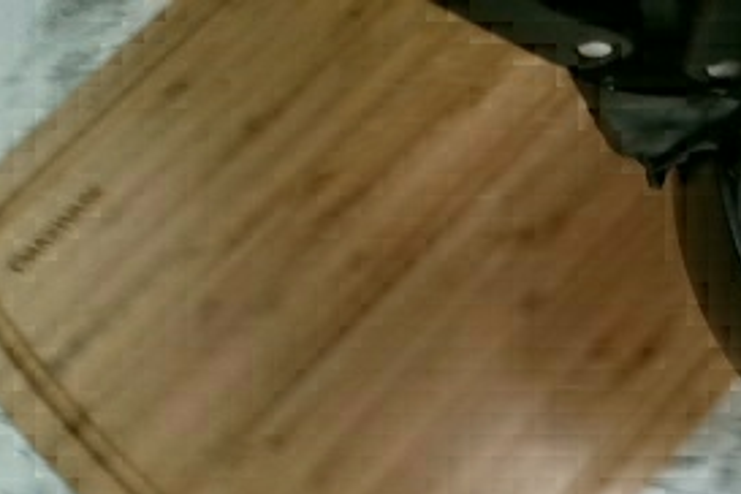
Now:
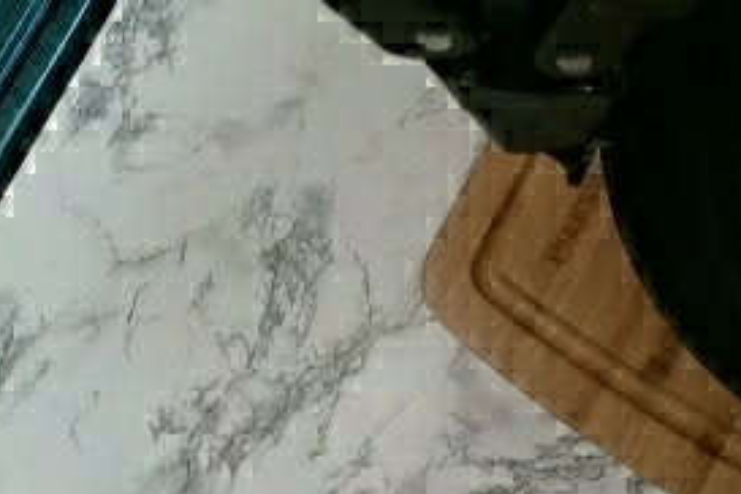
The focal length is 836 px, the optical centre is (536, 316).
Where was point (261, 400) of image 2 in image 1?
out of view
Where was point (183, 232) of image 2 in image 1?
out of view
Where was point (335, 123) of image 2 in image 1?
out of view
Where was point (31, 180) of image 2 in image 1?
out of view
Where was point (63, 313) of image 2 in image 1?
out of view
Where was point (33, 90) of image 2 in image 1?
out of view
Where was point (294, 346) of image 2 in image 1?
out of view
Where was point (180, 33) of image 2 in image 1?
out of view
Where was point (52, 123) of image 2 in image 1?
out of view
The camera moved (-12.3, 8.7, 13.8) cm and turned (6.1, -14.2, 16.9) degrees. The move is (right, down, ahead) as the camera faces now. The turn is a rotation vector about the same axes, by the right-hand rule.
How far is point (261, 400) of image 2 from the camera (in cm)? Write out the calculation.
Same point in image 1: out of view, so can't triangulate
Estimated depth ≈ 29.1 cm
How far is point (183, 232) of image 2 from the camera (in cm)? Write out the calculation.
Same point in image 1: out of view, so can't triangulate
Estimated depth ≈ 31.8 cm
